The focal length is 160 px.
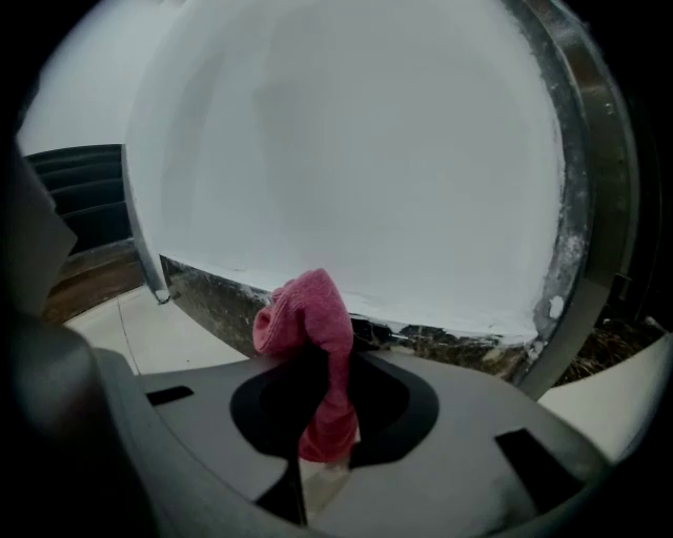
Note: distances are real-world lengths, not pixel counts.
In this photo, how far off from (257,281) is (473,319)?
194 millimetres

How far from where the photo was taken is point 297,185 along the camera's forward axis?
121 millimetres

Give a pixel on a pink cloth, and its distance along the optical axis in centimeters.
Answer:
(310, 327), 9.2 centimeters

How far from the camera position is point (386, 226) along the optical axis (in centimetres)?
10.9

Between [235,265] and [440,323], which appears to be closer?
[440,323]

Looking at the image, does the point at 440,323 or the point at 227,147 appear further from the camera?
the point at 227,147

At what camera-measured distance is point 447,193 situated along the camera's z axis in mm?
90

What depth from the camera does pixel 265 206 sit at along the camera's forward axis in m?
0.135

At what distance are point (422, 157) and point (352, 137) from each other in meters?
0.051

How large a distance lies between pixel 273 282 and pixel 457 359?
0.574 feet

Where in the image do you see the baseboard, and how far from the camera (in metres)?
(211, 299), 0.181 metres

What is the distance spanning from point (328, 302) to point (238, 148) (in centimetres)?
17.6

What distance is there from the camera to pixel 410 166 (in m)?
0.092

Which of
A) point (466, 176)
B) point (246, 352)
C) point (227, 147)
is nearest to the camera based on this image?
point (466, 176)

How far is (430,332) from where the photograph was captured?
9.9 cm

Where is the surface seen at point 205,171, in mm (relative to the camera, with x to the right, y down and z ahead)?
(-169, -118, 149)

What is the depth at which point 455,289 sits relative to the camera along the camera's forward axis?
10.0 cm

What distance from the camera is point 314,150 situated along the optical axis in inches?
4.24

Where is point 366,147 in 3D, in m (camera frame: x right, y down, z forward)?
(0.020, -0.083, 0.097)
